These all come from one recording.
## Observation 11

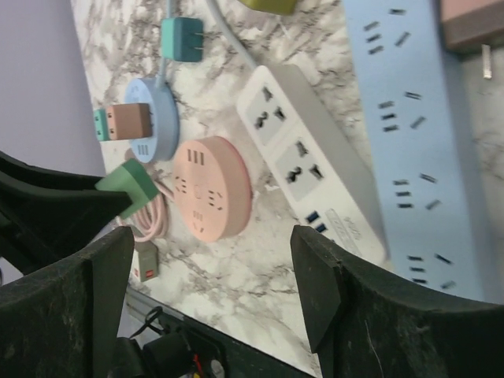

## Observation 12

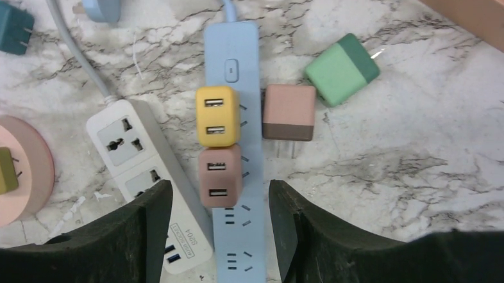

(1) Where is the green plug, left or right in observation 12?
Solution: right
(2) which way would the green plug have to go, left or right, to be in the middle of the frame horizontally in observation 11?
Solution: right
